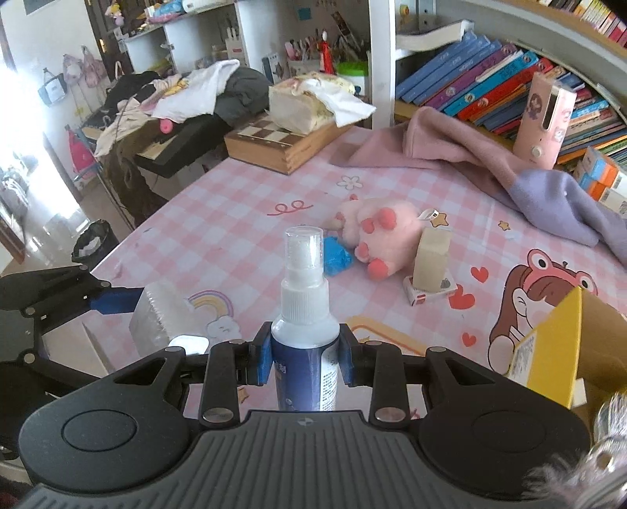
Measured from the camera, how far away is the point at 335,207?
0.403 m

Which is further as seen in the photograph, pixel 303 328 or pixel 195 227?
pixel 195 227

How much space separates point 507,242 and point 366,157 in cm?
25.2

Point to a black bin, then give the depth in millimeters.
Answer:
[94,243], 1137 millimeters

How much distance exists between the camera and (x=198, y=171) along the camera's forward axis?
119.5 centimetres

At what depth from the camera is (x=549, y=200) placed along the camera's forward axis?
12.03 inches

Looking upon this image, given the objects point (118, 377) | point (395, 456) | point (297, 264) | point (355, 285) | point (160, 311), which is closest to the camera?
point (395, 456)

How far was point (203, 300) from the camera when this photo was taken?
13.01 inches

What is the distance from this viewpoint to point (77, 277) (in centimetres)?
16.5

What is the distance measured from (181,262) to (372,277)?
24.7 centimetres

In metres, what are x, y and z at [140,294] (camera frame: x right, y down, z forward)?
(-0.115, 0.023, 0.182)

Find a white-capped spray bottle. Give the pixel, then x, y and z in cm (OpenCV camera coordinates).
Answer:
(306, 313), at (0.1, 2.0, 11.3)

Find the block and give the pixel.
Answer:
[165,317]

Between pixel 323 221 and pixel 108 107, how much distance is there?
87.5 centimetres

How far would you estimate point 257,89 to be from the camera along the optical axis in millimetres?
583

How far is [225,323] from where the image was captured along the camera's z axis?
308 millimetres

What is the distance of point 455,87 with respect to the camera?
0.434m

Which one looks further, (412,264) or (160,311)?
(412,264)

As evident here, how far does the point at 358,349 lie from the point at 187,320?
102 millimetres

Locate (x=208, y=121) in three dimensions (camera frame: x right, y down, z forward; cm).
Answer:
(-21.3, -31.2, 57.7)
